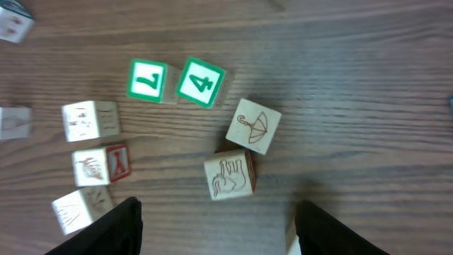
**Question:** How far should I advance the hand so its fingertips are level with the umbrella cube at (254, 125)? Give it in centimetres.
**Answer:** About 6.9 centimetres.

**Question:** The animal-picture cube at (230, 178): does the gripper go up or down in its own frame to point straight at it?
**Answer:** Down.

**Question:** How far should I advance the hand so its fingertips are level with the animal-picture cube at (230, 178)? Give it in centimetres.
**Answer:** About 5.9 centimetres.

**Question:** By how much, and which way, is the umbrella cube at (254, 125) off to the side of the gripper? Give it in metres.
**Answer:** Right by 0.020 metres.

